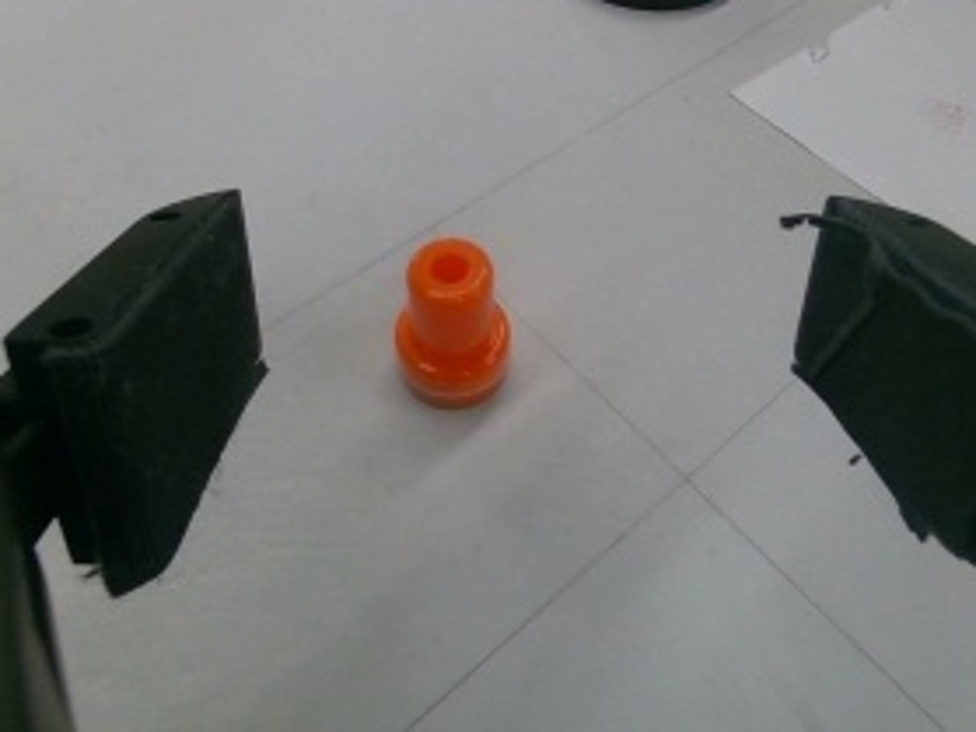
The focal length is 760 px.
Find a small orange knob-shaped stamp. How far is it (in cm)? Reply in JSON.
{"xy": [449, 320], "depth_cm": 15.6}
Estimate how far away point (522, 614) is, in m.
0.146
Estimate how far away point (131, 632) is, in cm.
14.3
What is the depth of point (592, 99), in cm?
23.3
